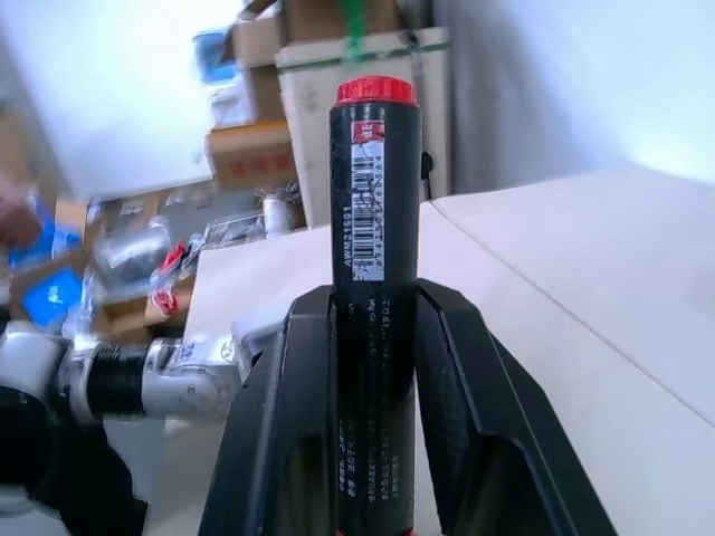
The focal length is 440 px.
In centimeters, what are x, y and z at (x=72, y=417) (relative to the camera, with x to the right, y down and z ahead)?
(-20.6, 11.0, 32.1)

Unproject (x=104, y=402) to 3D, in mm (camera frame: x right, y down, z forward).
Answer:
(-182, 99, 322)

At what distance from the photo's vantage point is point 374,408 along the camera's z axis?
3.50 inches

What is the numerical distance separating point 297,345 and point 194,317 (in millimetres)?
526

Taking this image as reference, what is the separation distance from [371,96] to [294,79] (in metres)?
1.120

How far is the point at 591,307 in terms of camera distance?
452 mm

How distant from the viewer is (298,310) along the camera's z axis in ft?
0.258

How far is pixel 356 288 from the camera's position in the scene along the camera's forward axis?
0.085 meters

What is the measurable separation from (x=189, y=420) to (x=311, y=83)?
0.974 metres

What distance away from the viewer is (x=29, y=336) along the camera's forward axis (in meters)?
0.337

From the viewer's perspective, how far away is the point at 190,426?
0.381 meters

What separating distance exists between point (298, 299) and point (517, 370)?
41 mm

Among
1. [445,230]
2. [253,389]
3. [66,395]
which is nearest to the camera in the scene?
[253,389]

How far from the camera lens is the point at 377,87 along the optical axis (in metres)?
0.081

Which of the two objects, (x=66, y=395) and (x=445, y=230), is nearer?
(x=66, y=395)

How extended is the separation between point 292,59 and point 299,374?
1152 mm

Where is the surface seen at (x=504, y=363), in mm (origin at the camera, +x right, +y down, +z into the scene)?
(23, 15, 67)

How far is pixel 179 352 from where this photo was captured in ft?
1.124

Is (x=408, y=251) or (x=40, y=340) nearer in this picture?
(x=408, y=251)

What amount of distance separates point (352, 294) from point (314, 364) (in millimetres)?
23

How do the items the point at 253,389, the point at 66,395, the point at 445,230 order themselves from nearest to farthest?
1. the point at 253,389
2. the point at 66,395
3. the point at 445,230

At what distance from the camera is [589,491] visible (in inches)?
2.16
